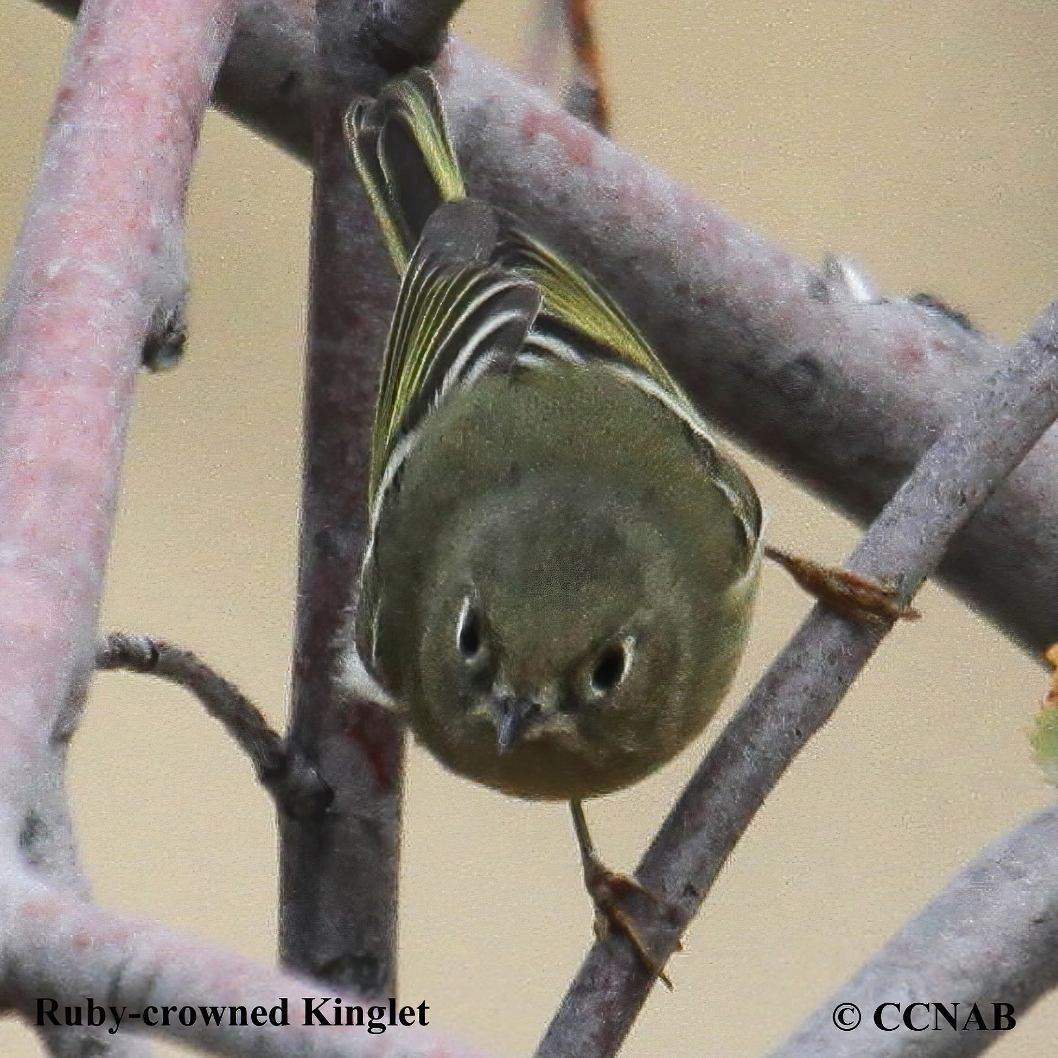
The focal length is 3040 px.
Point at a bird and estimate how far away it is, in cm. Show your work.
Position in the image: (532, 506)
Edge pixels: (418, 68), (665, 982)
Size in pixels = sqrt((665 - 418)^2 + (982 - 68)^2) = 947 px
Real size: about 10.6 cm
Depth = focal length * real size / size in pixels = 3040 * 10.6 / 947 = 34.0 cm
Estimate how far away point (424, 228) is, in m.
0.34
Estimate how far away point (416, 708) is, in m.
0.34
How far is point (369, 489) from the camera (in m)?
0.34
